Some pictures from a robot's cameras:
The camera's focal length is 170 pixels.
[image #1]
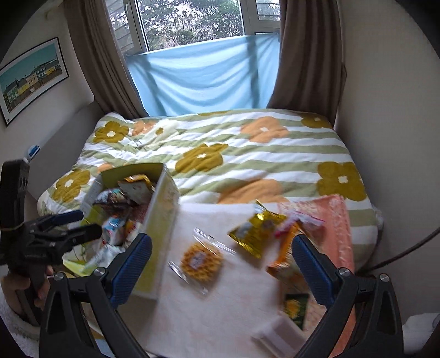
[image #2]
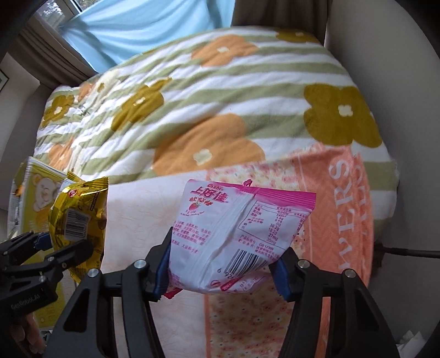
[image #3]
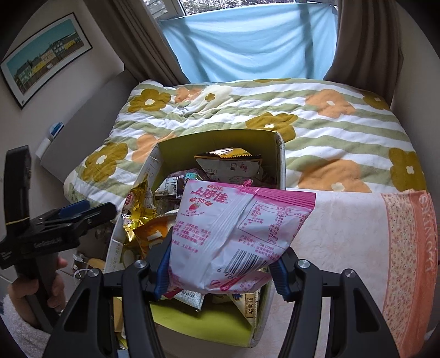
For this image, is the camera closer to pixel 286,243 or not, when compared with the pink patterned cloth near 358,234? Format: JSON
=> {"result": true}
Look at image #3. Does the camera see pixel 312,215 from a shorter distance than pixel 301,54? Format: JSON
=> {"result": true}
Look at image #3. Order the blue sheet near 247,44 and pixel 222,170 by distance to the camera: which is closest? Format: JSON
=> {"result": "pixel 222,170"}
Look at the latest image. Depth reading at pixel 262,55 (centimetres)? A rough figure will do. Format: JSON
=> {"result_cm": 96}
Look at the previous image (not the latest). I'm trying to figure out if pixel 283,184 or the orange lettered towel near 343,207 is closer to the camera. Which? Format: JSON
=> {"result": "orange lettered towel near 343,207"}
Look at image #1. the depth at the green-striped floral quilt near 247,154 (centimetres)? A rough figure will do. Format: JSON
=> {"result_cm": 82}
